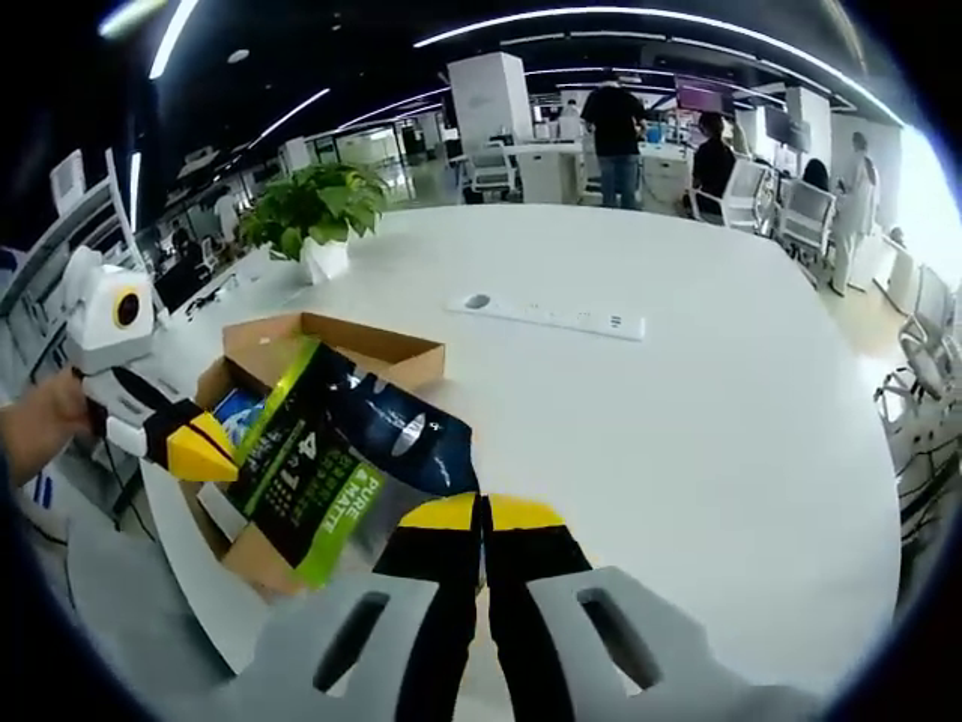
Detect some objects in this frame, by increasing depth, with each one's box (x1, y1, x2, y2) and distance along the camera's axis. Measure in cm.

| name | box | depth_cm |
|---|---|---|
| blue packet | [213, 388, 265, 448] | 34.1 |
| brown cardboard box | [182, 313, 445, 594] | 35.8 |
| white power strip | [448, 293, 645, 341] | 39.8 |
| green potted plant | [239, 164, 386, 283] | 56.3 |
| white office chair | [582, 134, 601, 194] | 245.8 |
| white office chair | [467, 141, 517, 193] | 281.2 |
| white pillar | [448, 53, 534, 146] | 391.8 |
| white pillar | [280, 137, 311, 174] | 456.2 |
| white pillar | [416, 113, 442, 152] | 482.2 |

